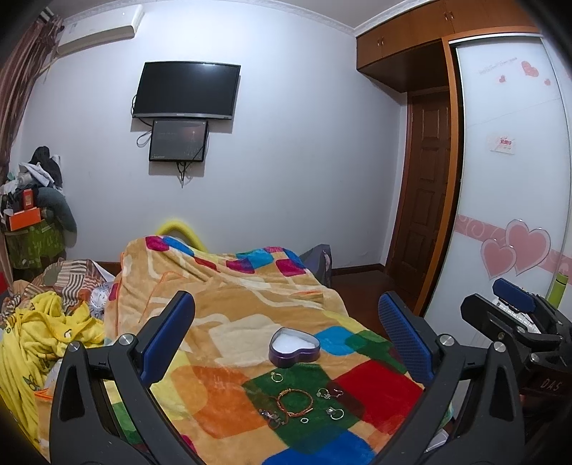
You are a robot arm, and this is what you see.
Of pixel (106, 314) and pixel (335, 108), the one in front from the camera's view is pixel (106, 314).
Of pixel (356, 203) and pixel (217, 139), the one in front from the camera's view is pixel (217, 139).
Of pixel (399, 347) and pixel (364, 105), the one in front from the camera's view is pixel (399, 347).
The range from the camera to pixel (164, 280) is sixty-two centimetres.
